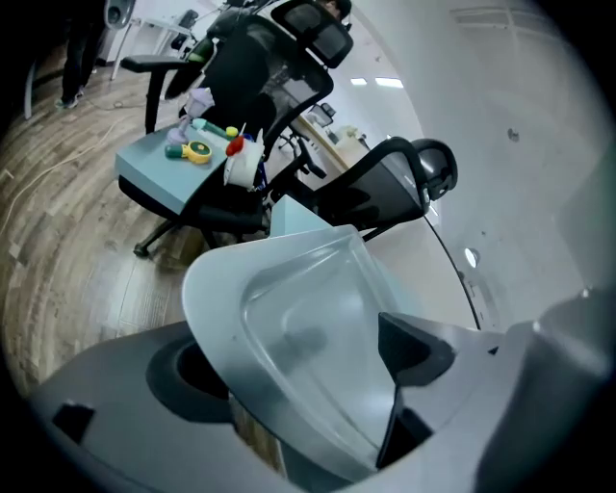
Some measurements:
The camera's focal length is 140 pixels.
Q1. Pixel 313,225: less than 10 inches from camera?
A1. yep

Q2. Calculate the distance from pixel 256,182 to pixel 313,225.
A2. 19.9 inches

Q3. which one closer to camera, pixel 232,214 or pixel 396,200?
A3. pixel 232,214

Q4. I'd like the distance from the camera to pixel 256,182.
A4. 21.8 inches

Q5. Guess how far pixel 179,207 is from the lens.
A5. 11.7 inches

